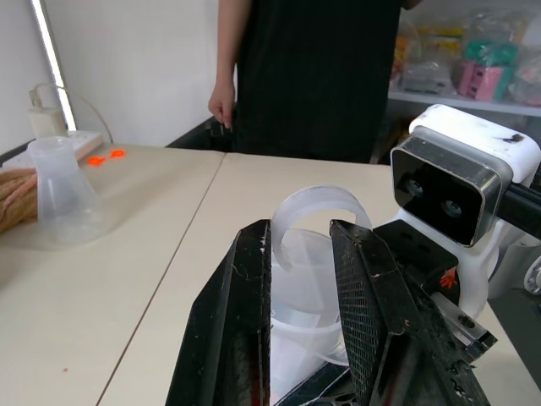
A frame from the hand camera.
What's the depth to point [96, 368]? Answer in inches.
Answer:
About 11.5 inches.
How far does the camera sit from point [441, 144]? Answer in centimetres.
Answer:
Roughly 12.2 centimetres from the viewpoint.
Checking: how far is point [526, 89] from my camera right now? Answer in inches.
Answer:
Somewhere near 49.0 inches.
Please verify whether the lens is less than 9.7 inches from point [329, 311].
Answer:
yes
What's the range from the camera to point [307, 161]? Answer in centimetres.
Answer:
73.9 centimetres.
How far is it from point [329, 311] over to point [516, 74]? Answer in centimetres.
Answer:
~155.4 centimetres
